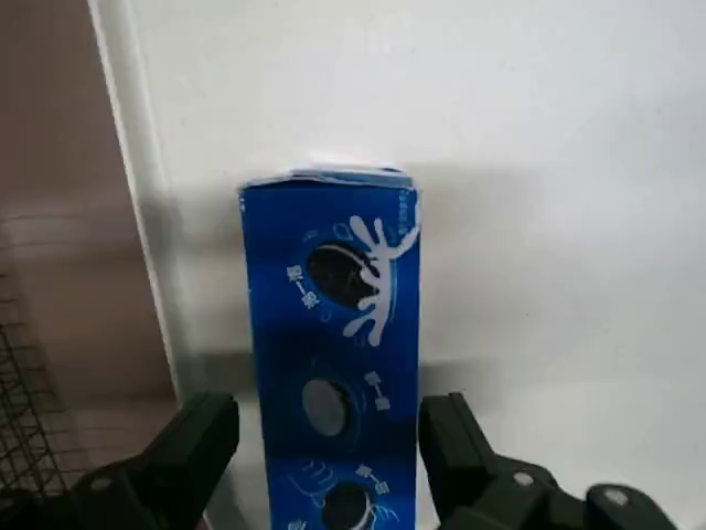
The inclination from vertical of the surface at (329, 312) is 86 degrees.
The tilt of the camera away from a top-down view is 15 degrees.
